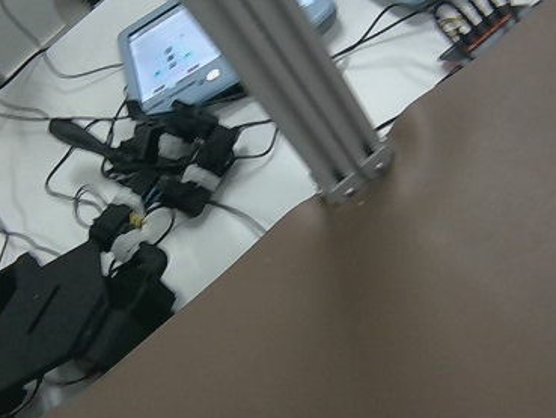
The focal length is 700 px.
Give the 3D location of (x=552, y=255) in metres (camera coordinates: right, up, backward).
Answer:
(0.192, -0.033, -0.495)

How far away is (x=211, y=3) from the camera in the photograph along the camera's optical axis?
0.443 metres

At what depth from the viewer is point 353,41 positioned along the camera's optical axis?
83.6 cm

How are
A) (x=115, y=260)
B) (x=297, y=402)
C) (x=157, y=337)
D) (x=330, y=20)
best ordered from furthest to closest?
(x=330, y=20)
(x=115, y=260)
(x=157, y=337)
(x=297, y=402)

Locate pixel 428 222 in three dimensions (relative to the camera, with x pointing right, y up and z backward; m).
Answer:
(0.118, -0.011, -0.551)

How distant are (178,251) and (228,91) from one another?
8.74 inches

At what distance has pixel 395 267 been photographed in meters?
0.543

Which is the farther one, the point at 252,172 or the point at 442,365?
the point at 252,172

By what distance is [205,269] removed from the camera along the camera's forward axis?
76.8cm

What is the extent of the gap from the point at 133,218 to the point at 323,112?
30.1cm

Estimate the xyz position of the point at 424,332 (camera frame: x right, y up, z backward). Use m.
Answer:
(0.104, -0.088, -0.506)

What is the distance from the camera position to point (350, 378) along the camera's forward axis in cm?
51.3

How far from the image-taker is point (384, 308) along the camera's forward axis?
0.529 m

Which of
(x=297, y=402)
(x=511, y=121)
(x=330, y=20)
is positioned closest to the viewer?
(x=297, y=402)

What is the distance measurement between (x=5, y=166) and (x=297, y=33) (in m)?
0.677

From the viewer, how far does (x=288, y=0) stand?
0.466m

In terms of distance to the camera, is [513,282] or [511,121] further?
[511,121]

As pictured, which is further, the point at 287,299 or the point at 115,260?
the point at 115,260

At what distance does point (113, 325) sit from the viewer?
636mm

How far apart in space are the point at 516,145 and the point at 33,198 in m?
0.654

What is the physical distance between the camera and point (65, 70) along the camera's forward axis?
107.9 cm

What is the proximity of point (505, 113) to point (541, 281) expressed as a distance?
15.3 cm

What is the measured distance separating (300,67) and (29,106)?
69.7 centimetres
